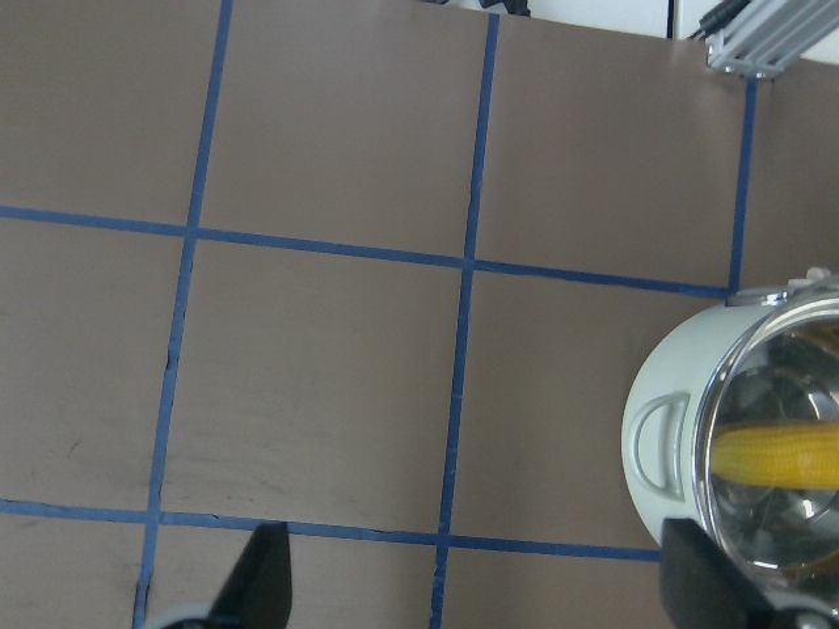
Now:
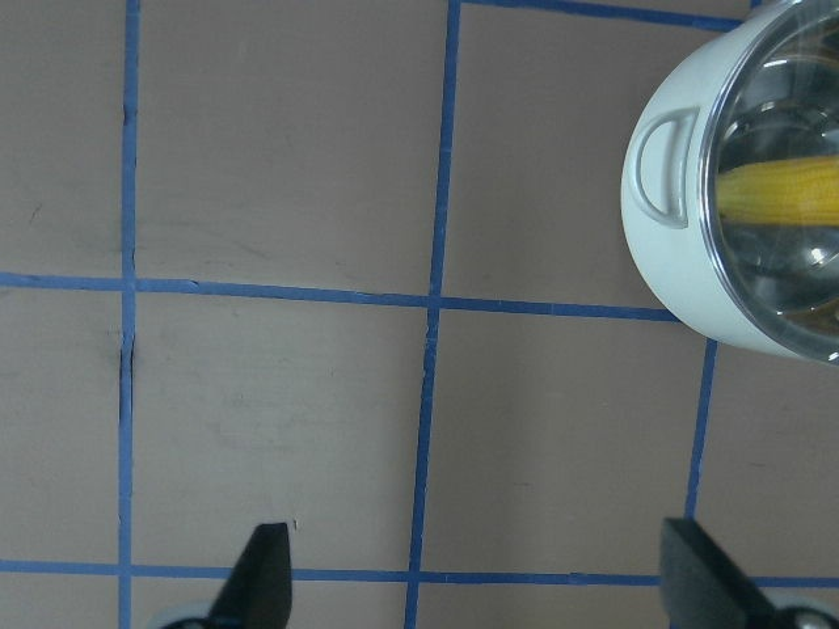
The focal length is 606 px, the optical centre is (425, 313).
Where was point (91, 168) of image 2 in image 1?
[131, 407]
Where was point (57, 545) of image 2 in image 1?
out of view
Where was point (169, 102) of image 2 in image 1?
[209, 350]
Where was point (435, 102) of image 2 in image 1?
[449, 354]
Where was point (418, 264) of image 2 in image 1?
[429, 502]
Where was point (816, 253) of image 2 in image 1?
[807, 508]
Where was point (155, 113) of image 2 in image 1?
[195, 359]
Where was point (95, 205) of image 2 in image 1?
[130, 441]
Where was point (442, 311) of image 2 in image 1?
[450, 549]
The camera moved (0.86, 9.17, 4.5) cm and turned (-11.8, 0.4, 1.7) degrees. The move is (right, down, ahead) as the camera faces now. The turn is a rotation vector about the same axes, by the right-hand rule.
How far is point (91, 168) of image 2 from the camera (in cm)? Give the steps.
Same point in image 1: (131, 407)
Lens distortion: small
Corrected for the turn = (131, 407) rotated by (11.8, -0.4, -1.7) degrees = (130, 290)
Disparity in y = 290 − 168 = 122 px
Pixels from centre = 290 − 313 = -23 px
Depth = (focal length × move down − pixels from centre × move ahead) ÷ disparity = (606 × 9.17 − (-23) × 4.5) ÷ 122 = (5557.02 − (-103.5)) ÷ 122 = 5660.52 ÷ 122 = 46.4 cm
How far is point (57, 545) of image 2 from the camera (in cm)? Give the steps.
Same point in image 1: out of view, so can't triangulate
Estimated depth ≈ 49.4 cm
